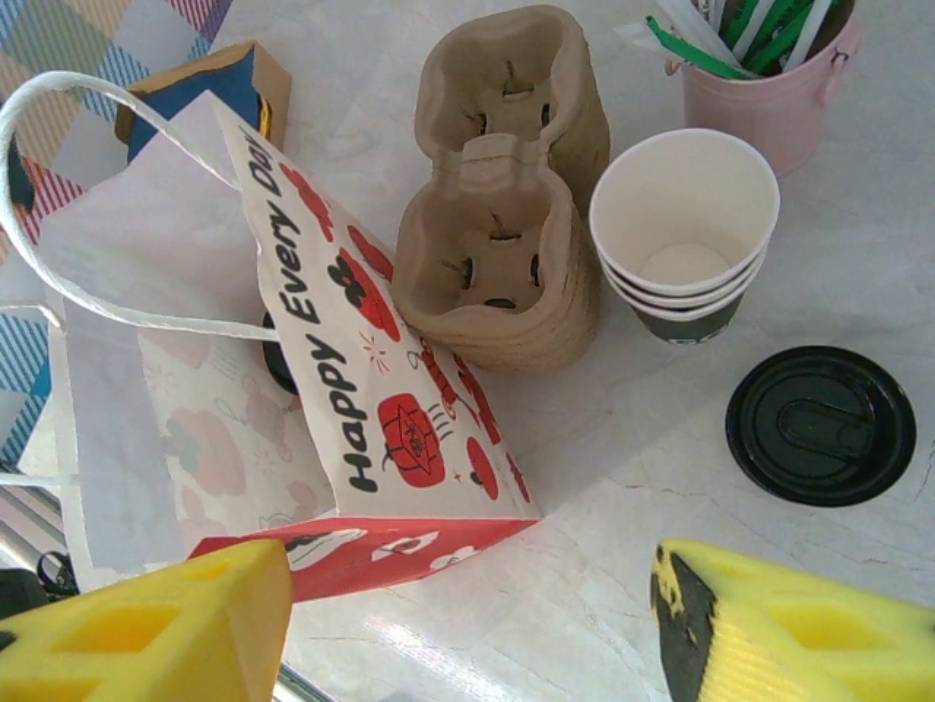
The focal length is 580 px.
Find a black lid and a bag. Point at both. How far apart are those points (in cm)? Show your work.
Black lid: at (820, 420), depth ≈ 33.3 cm
Bag: at (377, 471), depth ≈ 21.4 cm
Gap across the image ≈ 24.1 cm
Depth gap = 33.3 − 21.4 = 11.9 cm
Distance = √(gap across the image² + depth gap²) = √(24.1² + 11.9²) = 26.9 cm
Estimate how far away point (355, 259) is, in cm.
31.5
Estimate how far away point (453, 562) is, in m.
0.396
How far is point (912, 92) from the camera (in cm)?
39.0
